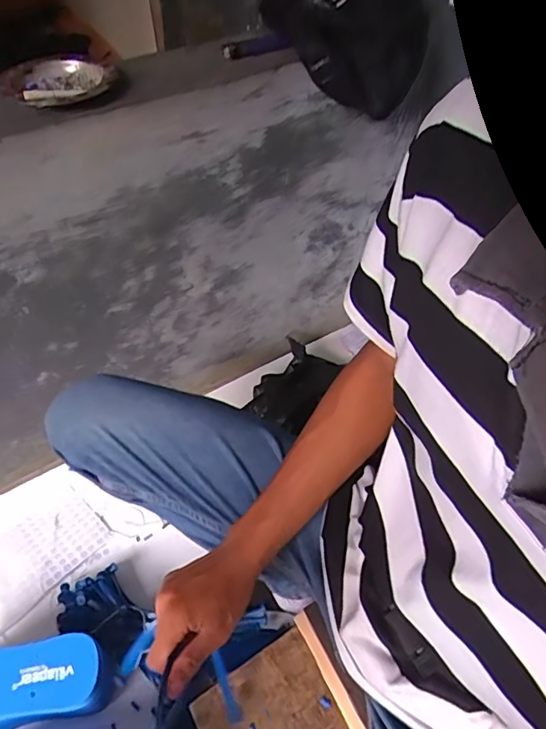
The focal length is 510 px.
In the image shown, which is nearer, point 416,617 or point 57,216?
point 416,617

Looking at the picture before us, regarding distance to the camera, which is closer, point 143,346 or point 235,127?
point 235,127

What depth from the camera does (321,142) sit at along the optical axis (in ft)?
2.29

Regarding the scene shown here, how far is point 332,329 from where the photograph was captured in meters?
0.99

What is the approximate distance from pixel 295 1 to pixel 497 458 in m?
0.62

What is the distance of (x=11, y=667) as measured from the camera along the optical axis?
547 mm

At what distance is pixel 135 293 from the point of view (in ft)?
2.28

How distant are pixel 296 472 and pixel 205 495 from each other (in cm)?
10.5

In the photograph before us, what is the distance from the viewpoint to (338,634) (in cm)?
43.5

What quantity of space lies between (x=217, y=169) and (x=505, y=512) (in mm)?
535

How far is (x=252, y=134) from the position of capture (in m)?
0.64

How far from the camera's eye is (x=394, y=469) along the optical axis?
15.99 inches

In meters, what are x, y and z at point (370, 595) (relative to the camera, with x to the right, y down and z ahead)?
(0.080, 0.190, 0.423)

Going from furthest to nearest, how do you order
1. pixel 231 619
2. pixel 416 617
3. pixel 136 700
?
pixel 136 700
pixel 231 619
pixel 416 617

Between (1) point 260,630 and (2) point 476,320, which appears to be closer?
(2) point 476,320

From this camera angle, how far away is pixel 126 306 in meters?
0.70

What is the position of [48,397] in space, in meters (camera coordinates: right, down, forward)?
(-0.322, 0.048, 0.734)

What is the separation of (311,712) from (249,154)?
655 millimetres

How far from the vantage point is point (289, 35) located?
0.61m

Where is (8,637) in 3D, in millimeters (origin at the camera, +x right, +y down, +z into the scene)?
(-355, 366, 684)

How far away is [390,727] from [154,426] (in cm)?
34.7

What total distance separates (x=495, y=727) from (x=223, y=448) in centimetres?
31.7

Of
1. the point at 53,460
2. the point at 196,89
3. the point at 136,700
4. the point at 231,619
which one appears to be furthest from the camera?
the point at 53,460
